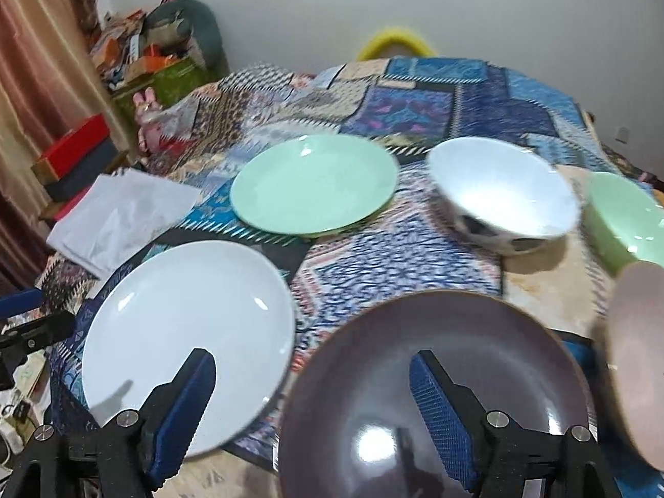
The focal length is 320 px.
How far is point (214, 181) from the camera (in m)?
0.56
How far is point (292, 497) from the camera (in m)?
0.14
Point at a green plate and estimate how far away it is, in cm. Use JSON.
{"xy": [314, 191], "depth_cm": 33.6}
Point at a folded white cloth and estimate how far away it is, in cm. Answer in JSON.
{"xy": [125, 219], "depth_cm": 63.1}
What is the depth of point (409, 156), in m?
0.33
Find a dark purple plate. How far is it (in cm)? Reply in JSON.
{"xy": [362, 378], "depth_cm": 18.4}
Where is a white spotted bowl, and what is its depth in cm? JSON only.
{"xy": [503, 193], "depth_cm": 26.7}
